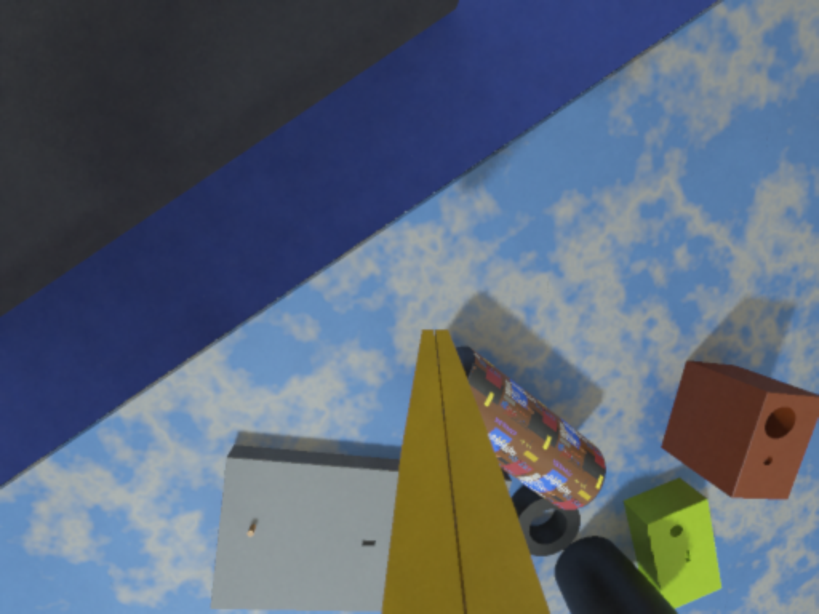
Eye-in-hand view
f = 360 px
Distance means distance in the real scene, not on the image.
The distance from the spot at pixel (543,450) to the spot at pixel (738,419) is 14.5 centimeters.
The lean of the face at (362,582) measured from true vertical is 90°.
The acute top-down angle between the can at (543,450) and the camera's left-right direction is 39°.
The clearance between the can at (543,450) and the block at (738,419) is 8.2 centimeters.
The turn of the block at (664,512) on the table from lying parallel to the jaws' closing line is 73°.
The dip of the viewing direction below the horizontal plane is 76°.
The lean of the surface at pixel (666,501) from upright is 0°.
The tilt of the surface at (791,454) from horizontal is 0°.
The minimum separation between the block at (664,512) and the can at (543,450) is 8.2 centimeters.
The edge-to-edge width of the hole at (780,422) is 2.4 centimeters.
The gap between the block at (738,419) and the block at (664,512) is 2.7 centimeters.
